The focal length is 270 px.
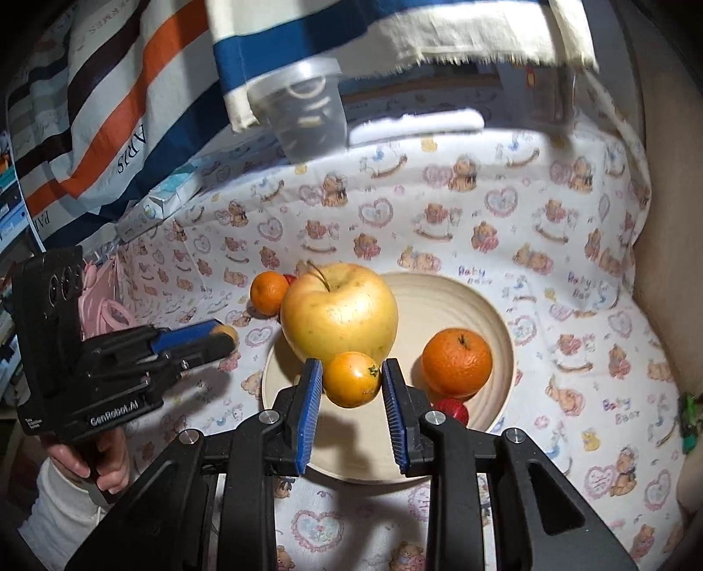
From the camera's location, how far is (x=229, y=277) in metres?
0.38

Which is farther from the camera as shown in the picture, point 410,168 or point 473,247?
point 473,247

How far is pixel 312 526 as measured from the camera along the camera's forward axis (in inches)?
4.95

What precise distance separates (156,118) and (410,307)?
0.42 metres

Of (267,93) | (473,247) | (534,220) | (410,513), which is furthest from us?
(473,247)

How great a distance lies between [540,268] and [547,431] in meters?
0.18

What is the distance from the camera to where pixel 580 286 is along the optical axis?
8.22 inches

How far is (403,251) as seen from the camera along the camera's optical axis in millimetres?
295

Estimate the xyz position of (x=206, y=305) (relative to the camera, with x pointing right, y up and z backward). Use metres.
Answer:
(-0.227, -0.015, -0.377)

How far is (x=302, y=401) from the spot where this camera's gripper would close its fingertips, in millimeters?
46

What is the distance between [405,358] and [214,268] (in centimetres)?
31.9

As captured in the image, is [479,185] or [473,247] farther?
[473,247]

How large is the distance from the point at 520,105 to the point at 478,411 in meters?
0.28

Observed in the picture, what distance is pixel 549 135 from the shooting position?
0.17 meters

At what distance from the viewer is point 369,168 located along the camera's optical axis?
240 millimetres

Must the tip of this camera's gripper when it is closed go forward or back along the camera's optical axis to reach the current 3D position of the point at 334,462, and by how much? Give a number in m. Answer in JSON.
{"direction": "forward", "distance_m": 0.020}

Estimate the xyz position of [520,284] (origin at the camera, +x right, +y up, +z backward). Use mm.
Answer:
(173, 12, -237)

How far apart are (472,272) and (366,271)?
14.2 centimetres

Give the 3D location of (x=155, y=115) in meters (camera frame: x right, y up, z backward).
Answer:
(-0.273, 0.252, -0.234)

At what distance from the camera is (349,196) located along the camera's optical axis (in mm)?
264

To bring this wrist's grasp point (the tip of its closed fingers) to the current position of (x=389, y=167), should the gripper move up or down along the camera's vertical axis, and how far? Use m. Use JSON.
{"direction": "up", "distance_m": 0.159}

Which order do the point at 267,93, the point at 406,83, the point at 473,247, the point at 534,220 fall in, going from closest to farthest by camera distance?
the point at 267,93
the point at 534,220
the point at 473,247
the point at 406,83

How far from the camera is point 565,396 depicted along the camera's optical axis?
0.15 m

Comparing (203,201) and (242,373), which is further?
(203,201)

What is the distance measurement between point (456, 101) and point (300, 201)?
0.25m

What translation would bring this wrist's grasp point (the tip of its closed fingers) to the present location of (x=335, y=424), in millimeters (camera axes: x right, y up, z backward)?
(-13, -57, -52)

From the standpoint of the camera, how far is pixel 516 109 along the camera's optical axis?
0.19 meters
